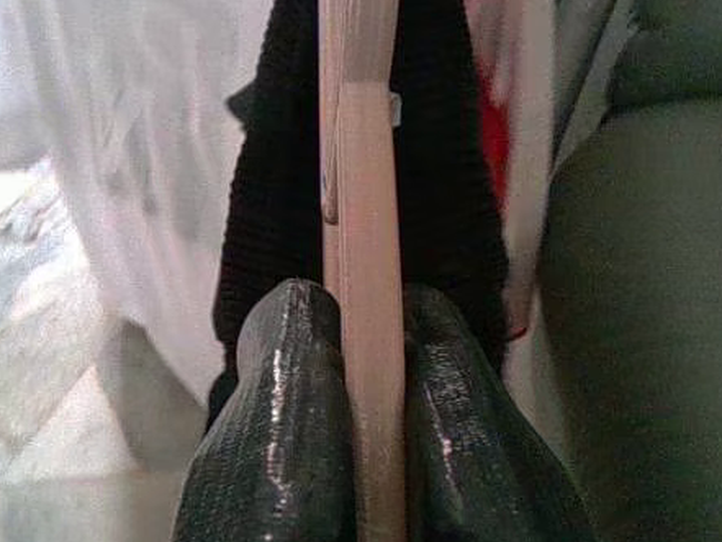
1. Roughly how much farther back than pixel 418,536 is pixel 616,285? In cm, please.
48.3
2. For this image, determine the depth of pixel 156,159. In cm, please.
57.1
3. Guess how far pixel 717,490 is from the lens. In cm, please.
42.0
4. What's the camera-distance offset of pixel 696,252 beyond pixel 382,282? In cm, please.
43.9
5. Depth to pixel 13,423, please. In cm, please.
79.6
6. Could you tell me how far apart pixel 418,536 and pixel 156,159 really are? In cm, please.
55.6
